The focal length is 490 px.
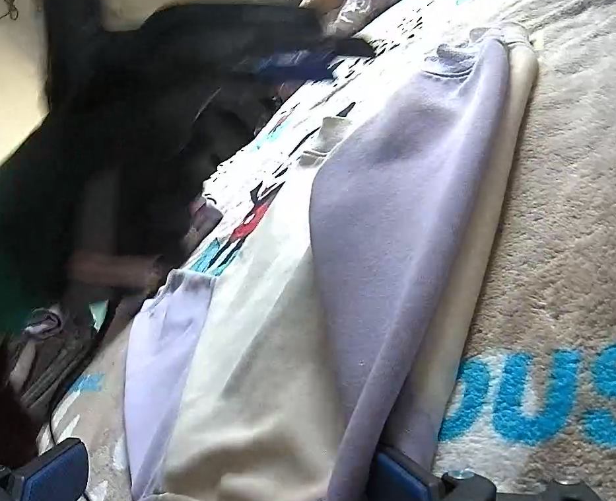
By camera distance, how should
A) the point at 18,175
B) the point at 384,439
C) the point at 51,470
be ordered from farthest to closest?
the point at 18,175, the point at 384,439, the point at 51,470

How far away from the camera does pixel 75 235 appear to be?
204 millimetres

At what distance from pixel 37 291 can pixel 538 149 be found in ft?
0.806

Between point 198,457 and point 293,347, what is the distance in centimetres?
7.0

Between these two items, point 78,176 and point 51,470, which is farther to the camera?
point 78,176

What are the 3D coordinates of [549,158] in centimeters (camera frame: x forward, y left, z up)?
(20.6, -11.2, 4.6)

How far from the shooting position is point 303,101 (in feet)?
3.399

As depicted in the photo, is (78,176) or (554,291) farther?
(78,176)

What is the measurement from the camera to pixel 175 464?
222mm

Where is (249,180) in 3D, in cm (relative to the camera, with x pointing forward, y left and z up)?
(79.7, 9.3, 11.4)

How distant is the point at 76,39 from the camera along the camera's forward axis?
196 millimetres

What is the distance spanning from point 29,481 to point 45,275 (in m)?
0.144

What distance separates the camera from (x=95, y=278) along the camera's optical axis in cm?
20.9

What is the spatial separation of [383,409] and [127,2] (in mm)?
2600

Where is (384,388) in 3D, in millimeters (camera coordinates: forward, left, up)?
(149, -25, -42)

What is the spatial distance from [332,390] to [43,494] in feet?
0.407

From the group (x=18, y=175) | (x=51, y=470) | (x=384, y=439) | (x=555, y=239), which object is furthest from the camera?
(x=18, y=175)

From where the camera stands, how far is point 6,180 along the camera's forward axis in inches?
7.65

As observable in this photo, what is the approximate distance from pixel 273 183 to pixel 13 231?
1.446 ft

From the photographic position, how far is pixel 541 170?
204 mm

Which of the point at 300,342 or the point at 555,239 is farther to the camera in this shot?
the point at 300,342

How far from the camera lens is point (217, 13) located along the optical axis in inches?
7.50

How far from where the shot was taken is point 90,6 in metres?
0.203
